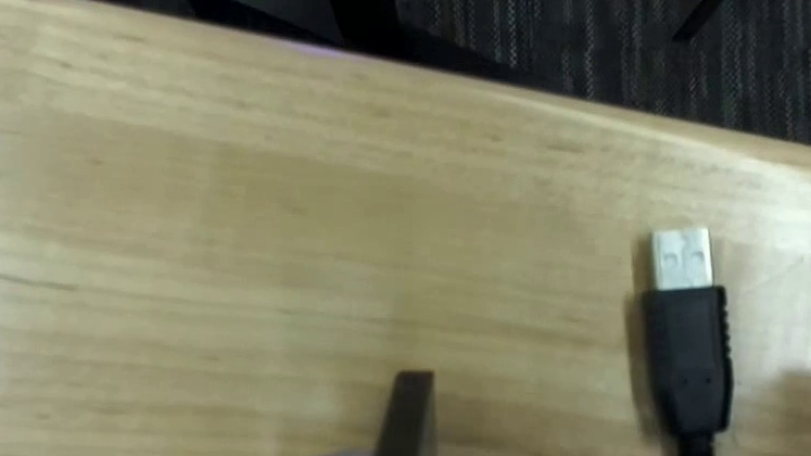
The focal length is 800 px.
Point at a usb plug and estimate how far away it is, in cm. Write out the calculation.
Pixel: (687, 353)
Endpoints: (655, 410), (731, 402)
Size in pixels = √((731 − 655)² + (410 − 402)²) = 76 px
True size ≈ 1.5 cm
Depth = focal length × true size / size in pixels = 800 × 1.5 / 76 = 15.8 cm
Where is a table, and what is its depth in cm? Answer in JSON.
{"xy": [172, 283], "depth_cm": 16.1}
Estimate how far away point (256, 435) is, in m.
0.161
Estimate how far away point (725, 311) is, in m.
0.162
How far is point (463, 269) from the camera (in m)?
0.166
